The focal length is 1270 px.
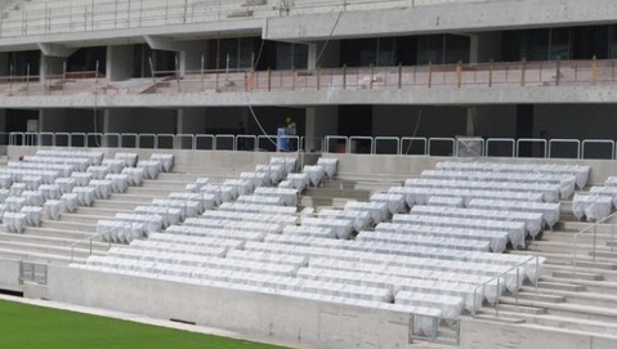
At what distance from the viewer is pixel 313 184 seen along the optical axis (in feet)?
97.3

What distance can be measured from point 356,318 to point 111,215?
12.6 meters

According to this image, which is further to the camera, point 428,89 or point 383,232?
point 428,89

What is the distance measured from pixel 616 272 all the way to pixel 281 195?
1004 centimetres

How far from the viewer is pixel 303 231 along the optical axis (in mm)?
26095

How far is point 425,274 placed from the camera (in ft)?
71.6

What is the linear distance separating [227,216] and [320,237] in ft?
11.6

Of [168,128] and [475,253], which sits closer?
[475,253]

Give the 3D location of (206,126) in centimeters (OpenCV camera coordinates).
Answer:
(-320, -150, 3991)

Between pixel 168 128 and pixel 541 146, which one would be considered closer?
pixel 541 146

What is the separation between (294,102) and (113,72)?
11.0m

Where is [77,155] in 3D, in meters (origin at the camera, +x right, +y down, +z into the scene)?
(-6.68, -0.56, 36.63)

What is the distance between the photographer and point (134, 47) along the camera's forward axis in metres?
41.7

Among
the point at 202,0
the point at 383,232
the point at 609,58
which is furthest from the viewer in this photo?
the point at 202,0

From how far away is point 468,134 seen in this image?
101 feet

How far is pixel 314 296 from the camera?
72.3 ft

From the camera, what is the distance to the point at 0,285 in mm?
27711

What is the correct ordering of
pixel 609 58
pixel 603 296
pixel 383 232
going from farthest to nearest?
pixel 609 58 > pixel 383 232 > pixel 603 296

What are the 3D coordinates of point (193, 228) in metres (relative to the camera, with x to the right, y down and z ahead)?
(-2.54, 1.20, 28.06)

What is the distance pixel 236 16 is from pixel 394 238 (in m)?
14.7

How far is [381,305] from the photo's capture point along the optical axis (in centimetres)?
2086

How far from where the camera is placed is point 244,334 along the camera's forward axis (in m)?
21.8

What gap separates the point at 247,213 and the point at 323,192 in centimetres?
186
